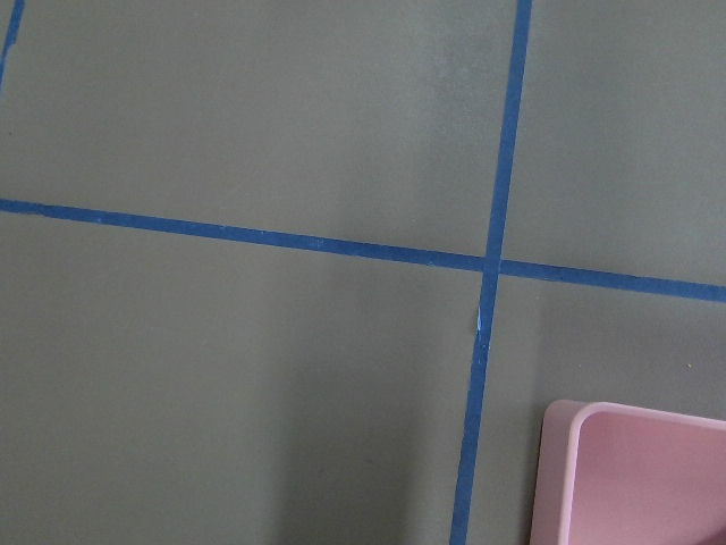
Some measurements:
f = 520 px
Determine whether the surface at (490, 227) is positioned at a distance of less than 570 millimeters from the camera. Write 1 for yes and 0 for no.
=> 1
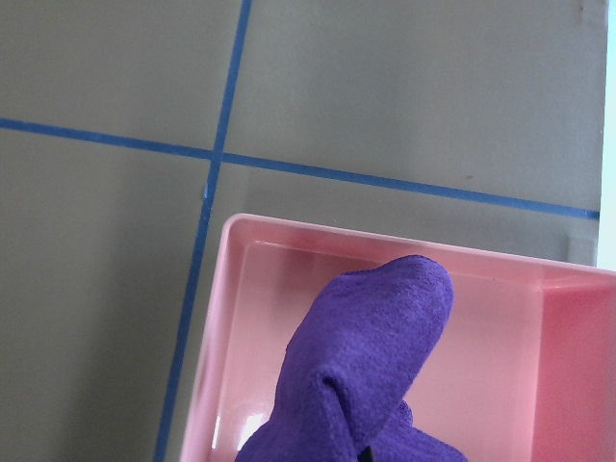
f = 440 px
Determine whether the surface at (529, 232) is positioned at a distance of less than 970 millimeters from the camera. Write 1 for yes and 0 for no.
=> 1
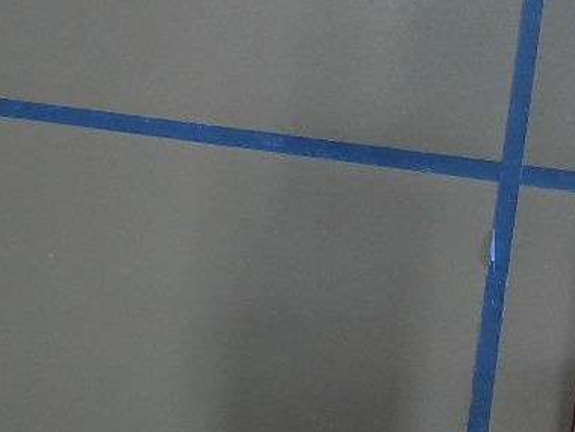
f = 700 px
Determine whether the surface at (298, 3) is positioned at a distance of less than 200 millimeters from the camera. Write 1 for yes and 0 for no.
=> 0
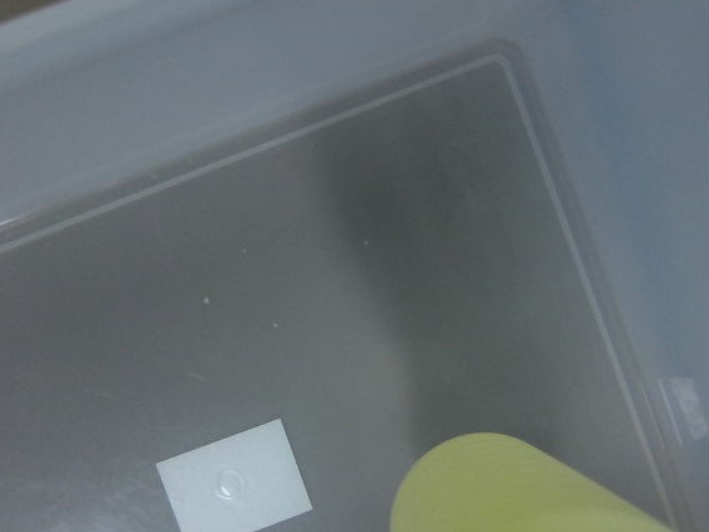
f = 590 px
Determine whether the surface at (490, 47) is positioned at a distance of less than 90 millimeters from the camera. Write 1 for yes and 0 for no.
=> 0
